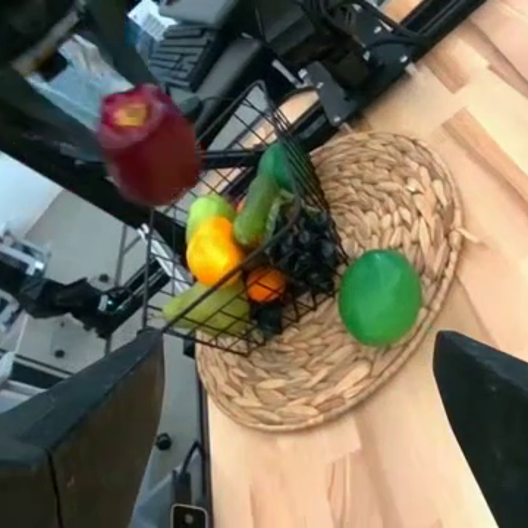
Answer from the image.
The breadth of the fruit seen at [380, 286] is about 6.7 centimetres.
